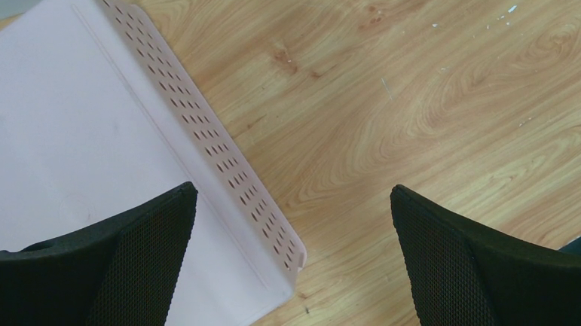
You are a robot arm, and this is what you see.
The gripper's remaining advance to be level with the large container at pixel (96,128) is 7 centimeters.
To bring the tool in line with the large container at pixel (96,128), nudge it left.
